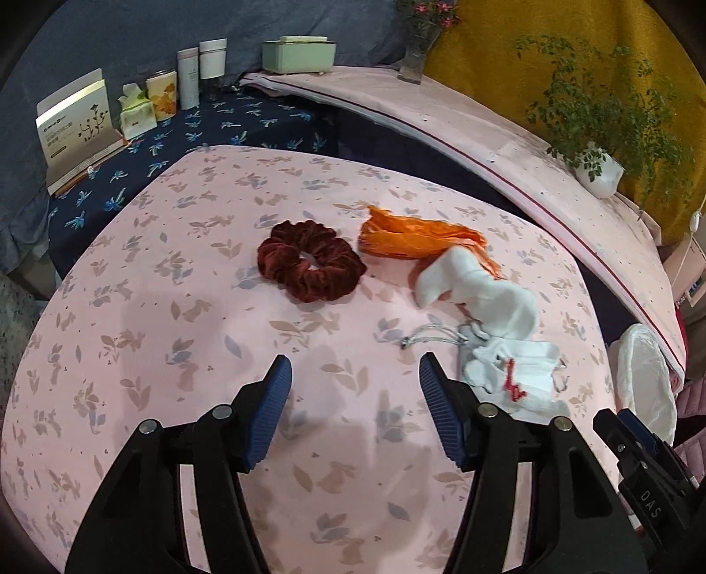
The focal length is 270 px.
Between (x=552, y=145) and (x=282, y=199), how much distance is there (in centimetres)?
68.5

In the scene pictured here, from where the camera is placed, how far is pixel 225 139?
428mm

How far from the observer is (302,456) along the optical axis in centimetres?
14.7

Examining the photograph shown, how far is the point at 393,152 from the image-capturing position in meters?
0.617

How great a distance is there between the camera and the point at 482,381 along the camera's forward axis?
7.33 inches

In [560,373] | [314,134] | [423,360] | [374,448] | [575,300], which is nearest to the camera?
[423,360]

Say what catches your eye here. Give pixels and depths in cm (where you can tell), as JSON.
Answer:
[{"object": "dark red scrunchie", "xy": [309, 261]}, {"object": "orange crumpled wrapper", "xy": [415, 239], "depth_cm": 19.3}, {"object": "worktop", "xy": [133, 353], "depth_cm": 16.0}, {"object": "white wad", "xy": [481, 287], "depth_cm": 17.4}]

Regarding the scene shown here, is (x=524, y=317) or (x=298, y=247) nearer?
(x=524, y=317)

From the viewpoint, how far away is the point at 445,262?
186 millimetres

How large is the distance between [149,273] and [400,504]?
11.24 inches

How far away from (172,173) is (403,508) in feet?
1.566

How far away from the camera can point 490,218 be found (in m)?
0.340

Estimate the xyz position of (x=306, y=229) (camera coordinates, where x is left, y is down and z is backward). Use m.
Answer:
(0.040, -0.048, -0.222)

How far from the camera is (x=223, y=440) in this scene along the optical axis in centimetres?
6.1

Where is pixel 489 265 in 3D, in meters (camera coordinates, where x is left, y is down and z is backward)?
(-0.106, -0.017, -0.194)

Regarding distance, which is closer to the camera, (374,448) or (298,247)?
(374,448)

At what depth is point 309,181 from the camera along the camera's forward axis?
0.321 m

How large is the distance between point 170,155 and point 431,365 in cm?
53.8
